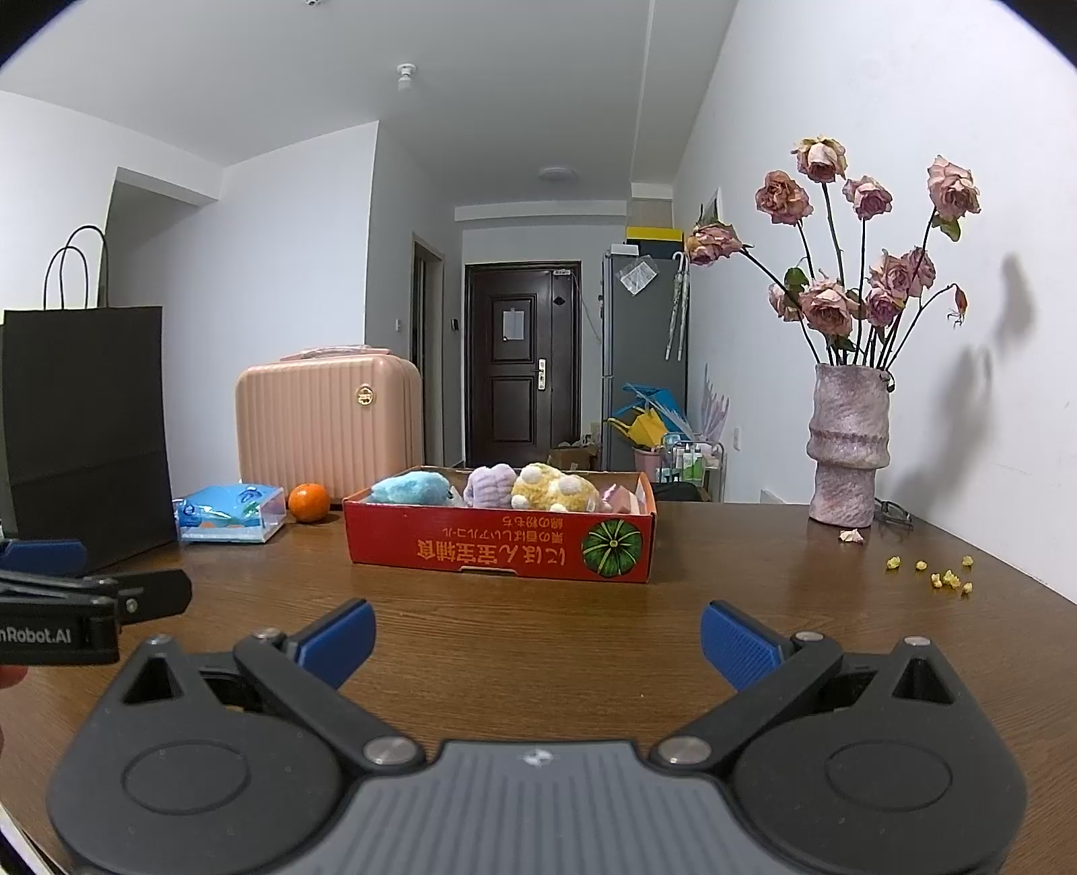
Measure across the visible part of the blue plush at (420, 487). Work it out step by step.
Real size ≈ 9.0 cm
Opposite edges: (373, 486), (450, 489)
Apparent size = √((450 − 373)² + (489 − 486)²) = 77 px
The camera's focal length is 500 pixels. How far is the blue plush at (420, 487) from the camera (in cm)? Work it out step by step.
Distance from the camera = focal length × real size ÷ apparent size = 500 × 9.0 ÷ 77 = 58.4 cm
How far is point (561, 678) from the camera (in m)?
0.33
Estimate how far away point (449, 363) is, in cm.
457.7
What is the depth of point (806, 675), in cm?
7.2
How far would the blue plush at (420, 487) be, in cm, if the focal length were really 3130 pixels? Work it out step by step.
Distance from the camera = focal length × real size ÷ apparent size = 3130 × 9.0 ÷ 77 = 365.8 cm
